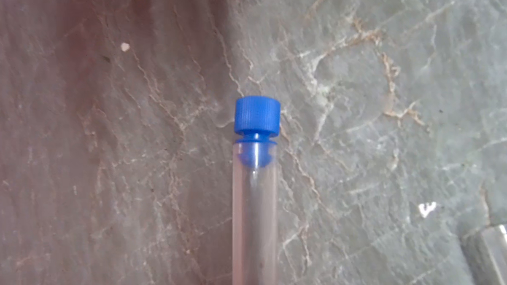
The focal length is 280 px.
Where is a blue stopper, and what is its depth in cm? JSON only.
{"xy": [251, 114], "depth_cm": 9.2}
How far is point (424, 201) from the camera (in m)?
0.101
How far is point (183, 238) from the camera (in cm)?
15.4
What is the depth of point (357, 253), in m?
0.111
